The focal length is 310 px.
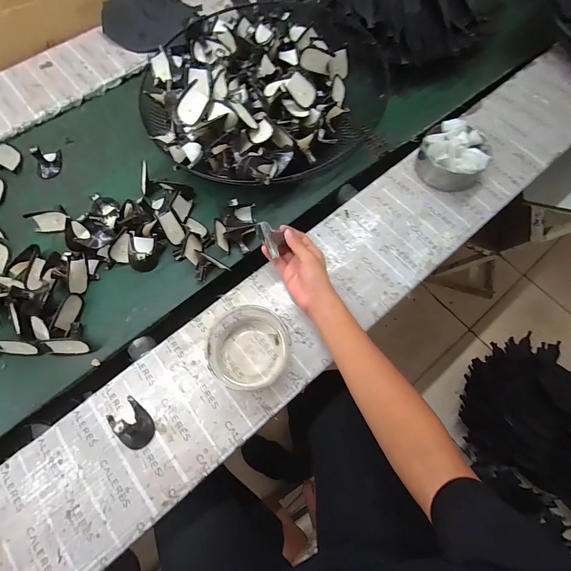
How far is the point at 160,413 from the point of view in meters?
0.457

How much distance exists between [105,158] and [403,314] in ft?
3.974

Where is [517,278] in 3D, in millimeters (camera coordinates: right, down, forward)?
(1088, -32, 1453)

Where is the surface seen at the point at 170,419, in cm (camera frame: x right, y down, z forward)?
(-16.9, 19.7, 45.3)

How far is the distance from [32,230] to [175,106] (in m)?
0.364

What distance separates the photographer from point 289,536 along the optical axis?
0.729 metres

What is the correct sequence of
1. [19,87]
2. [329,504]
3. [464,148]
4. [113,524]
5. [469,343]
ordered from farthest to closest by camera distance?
[469,343]
[19,87]
[464,148]
[329,504]
[113,524]

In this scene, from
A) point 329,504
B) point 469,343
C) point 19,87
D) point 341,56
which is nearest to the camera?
point 329,504

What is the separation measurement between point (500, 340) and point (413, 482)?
116.2 cm

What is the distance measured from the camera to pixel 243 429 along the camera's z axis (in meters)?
0.450

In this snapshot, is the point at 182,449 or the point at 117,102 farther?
the point at 117,102

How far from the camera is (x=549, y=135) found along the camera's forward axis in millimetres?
651

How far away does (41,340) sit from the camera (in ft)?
1.585

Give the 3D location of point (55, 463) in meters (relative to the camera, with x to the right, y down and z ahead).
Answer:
(-0.326, 0.252, 0.437)

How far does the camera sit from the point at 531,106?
72.3 centimetres

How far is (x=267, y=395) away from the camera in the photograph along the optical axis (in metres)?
0.467

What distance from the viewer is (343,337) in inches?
17.04

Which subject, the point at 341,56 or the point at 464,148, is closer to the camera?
the point at 464,148

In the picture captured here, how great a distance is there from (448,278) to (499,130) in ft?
2.654

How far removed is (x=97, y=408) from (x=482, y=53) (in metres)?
1.281

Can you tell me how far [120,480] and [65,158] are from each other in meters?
0.634

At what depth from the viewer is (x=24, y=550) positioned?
402 mm

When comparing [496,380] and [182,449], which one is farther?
[496,380]
